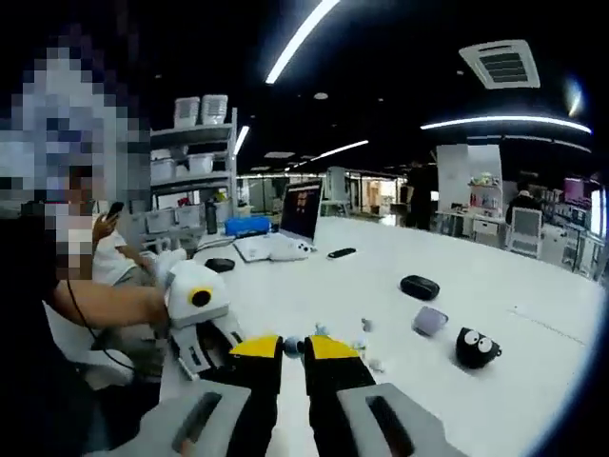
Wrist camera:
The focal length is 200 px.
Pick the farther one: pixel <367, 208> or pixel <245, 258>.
pixel <367, 208>

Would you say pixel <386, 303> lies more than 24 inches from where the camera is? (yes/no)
no

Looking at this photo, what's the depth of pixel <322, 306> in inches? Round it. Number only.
14

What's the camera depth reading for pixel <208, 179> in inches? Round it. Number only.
80

